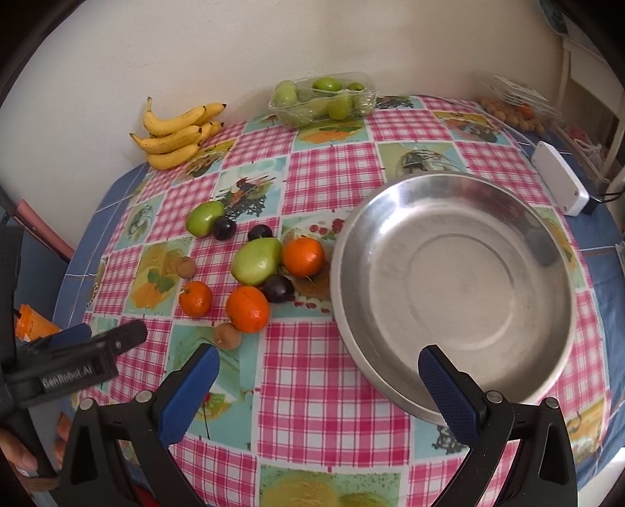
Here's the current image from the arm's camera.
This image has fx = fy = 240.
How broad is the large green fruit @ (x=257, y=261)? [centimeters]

About 3.9 cm.

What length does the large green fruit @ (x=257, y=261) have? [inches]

It's about 2.1 in long.

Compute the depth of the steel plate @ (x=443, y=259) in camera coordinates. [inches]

Around 8.0 in.

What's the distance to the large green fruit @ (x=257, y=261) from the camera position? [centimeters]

About 21.1 cm from the camera.

